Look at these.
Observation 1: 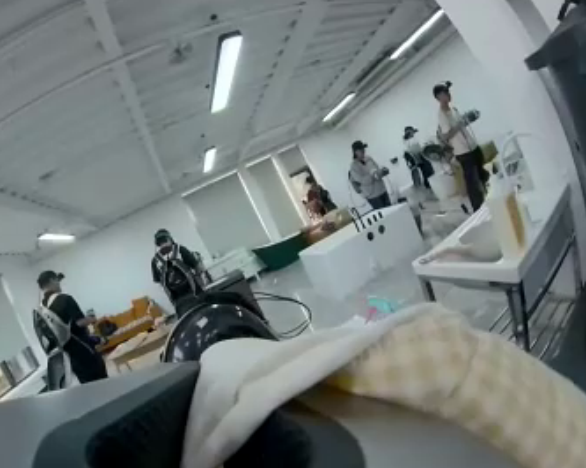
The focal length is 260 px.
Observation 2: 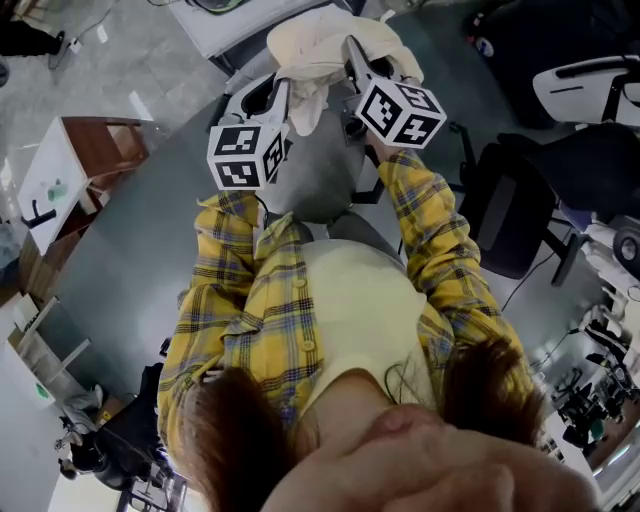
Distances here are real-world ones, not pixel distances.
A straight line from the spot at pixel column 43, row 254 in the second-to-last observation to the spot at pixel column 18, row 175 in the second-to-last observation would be 10ft long.
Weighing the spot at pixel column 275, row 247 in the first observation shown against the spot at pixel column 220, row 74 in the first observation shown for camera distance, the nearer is the spot at pixel column 220, row 74 in the first observation shown.
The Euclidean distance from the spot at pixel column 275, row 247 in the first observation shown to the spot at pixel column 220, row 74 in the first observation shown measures 13ft.
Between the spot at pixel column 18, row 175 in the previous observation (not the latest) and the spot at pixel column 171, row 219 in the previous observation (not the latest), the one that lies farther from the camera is the spot at pixel column 171, row 219 in the previous observation (not the latest).
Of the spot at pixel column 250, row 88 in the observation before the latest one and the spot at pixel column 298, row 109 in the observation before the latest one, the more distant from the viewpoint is the spot at pixel column 298, row 109 in the observation before the latest one.
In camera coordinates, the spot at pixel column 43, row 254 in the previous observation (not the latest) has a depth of 12ft.
